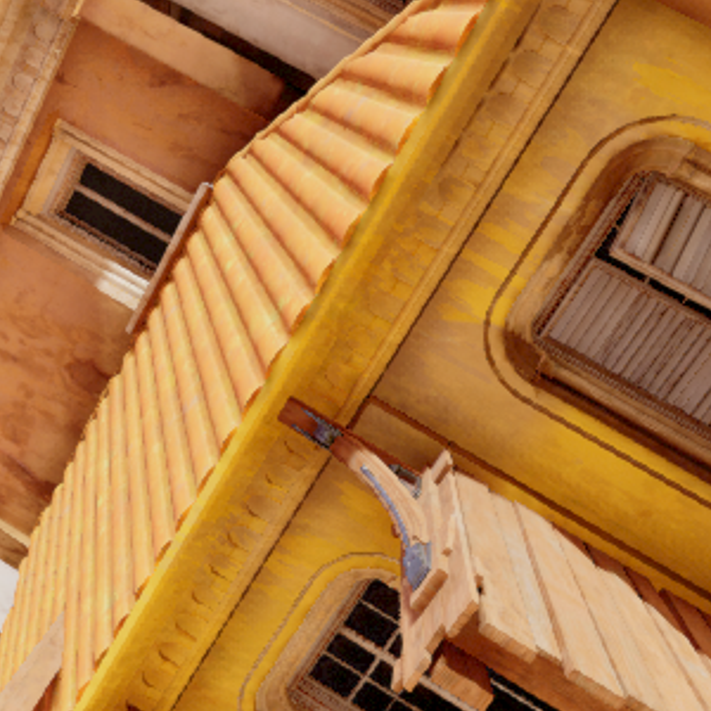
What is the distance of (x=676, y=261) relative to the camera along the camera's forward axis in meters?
4.50

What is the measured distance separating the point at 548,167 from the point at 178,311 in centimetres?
311

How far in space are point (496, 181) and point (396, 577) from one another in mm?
2510

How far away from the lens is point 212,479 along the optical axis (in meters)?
4.16

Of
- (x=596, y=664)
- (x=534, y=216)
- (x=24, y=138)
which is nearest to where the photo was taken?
(x=596, y=664)

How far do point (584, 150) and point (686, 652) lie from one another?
8.21 ft

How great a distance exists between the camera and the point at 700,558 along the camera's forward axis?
15.8ft

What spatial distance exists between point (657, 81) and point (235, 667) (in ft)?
14.2

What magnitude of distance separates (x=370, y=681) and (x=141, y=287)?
12.6ft

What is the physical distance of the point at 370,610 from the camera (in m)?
5.51

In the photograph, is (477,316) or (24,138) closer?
(477,316)

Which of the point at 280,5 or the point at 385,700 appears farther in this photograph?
the point at 280,5

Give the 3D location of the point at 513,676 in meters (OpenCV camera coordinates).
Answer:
(0.60, 1.29, 3.38)

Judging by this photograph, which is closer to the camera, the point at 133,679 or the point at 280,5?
the point at 133,679

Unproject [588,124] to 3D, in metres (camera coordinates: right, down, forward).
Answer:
(1.20, -1.25, 4.25)

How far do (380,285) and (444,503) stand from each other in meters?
1.20

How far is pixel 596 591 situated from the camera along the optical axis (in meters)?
4.03

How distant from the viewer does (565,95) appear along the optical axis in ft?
13.8

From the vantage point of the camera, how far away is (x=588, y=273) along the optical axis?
469cm

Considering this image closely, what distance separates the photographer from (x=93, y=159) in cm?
680

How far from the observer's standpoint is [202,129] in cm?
644

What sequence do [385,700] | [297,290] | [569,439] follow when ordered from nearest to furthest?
[297,290]
[569,439]
[385,700]

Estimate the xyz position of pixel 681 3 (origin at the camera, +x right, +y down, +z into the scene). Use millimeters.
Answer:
(1608, -1802, 4063)
